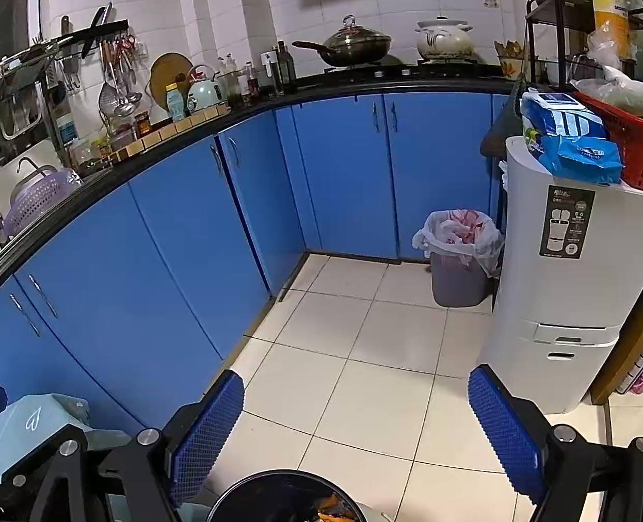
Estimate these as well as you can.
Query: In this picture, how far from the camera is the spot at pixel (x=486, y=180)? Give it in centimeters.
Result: Around 100.2 centimeters.
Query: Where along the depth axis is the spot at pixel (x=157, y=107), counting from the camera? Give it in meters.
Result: Roughly 1.203 meters.
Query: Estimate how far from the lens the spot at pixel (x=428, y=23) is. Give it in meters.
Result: Its depth is about 0.933 meters.
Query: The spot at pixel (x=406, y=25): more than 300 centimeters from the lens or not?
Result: no
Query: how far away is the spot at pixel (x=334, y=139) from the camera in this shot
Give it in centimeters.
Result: It's about 115.2 centimeters away.
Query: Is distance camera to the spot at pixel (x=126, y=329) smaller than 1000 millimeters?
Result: yes
